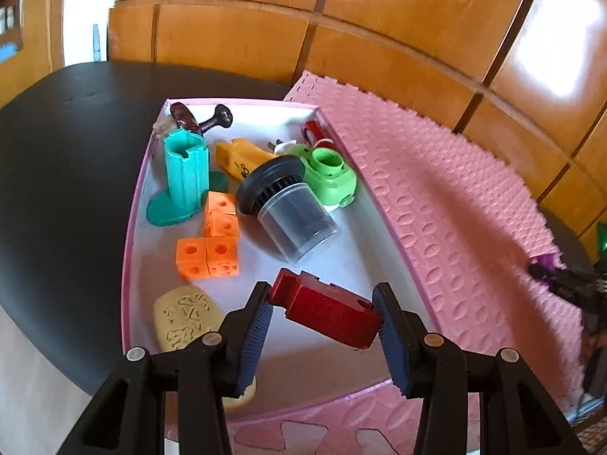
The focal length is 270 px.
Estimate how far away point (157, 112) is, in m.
0.322
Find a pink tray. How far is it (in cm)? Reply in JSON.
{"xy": [127, 245], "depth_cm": 12.8}
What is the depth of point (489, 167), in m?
0.485
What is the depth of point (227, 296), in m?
0.158
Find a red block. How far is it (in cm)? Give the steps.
Position in the image: (326, 312)
Opposite edges: (272, 284), (378, 332)
Apparent size = √((378 - 272)² + (332 - 284)²) = 116 px
Real size ≈ 4.7 cm
Distance = focal length · real size / apparent size = 270 · 4.7 / 116 = 10.9 cm
